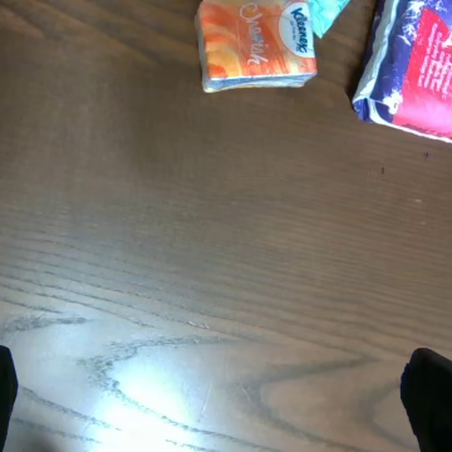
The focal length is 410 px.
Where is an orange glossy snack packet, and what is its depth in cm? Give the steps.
Pixel: (255, 33)
Edges: (200, 46), (313, 39)
Apparent size = √((313 - 200)² + (46 - 39)²) = 113 px
Real size ≈ 7.3 cm
Distance = focal length · real size / apparent size = 410 · 7.3 / 113 = 26.5 cm
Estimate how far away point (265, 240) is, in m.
0.300
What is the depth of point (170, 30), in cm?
27.7
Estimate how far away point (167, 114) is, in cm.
28.2
